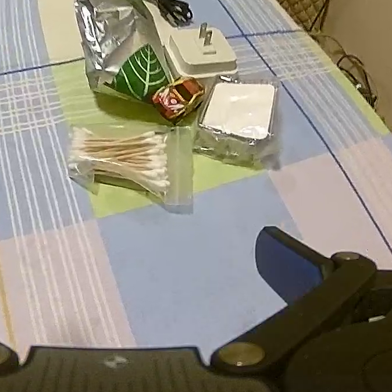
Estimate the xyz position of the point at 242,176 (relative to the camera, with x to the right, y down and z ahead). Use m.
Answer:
(0.039, -0.016, 0.362)

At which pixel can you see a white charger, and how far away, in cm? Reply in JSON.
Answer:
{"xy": [199, 48], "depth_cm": 39.8}

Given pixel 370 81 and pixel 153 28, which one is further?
pixel 370 81

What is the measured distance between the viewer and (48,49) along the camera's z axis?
0.399 metres

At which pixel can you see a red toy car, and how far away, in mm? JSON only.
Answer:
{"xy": [179, 100], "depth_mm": 352}

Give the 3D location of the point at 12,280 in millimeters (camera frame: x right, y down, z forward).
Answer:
(-120, 60, 271)

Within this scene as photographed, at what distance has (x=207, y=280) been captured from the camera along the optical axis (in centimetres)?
30.5

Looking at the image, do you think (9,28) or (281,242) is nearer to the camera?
(281,242)

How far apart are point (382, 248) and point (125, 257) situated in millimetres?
214

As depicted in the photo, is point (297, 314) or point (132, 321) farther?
point (132, 321)

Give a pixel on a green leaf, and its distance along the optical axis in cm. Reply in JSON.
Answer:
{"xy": [121, 36], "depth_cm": 37.6}

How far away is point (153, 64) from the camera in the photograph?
1.220 ft

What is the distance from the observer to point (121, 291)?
11.26 inches

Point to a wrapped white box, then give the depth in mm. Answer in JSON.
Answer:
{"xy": [237, 111], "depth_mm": 353}

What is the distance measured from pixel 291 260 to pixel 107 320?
7.39 inches

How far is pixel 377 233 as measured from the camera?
0.354 meters

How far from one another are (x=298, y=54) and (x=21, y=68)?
0.998ft

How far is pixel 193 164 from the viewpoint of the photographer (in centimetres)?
35.5

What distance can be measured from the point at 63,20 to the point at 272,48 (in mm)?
237

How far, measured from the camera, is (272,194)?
0.356 meters

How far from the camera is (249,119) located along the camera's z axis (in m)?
0.348
